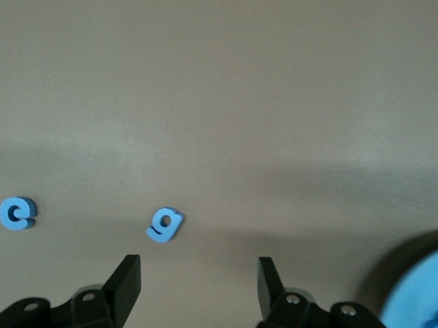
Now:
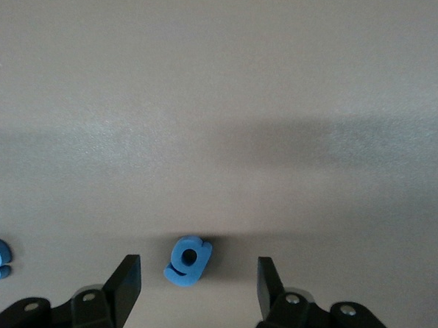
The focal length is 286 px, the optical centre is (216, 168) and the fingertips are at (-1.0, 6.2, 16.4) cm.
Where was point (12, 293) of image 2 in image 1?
[33, 240]
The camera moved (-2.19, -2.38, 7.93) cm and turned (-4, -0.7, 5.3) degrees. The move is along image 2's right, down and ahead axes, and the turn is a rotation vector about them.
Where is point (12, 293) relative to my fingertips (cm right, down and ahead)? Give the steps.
Match in image 1: (33, 240)
Lens distortion: small
Without the rotation = (33, 240) rotated by (4, 0.7, -5.3) degrees = (47, 235)
Disparity in y = 235 - 293 = -58 px
Pixels from centre = 235 - 168 = 67 px
Depth = (focal length * move down - pixels from centre * move ahead) / disparity = (286 * (-2.38) - 67 * 7.93) / (-58) = (-680.68 - 531.31) / (-58) = -1211.99 / (-58) = 20.9 cm
Right of the camera: about -15.1 cm
Down from the camera: about 9.3 cm
From the fingertips = (right, down, depth) - fingertips = (-15.1, 9.3, 20.9) - (-1.0, 6.2, 16.4) = (-14.1, 3.1, 4.5) cm
Is that point where the fingertips would close? no
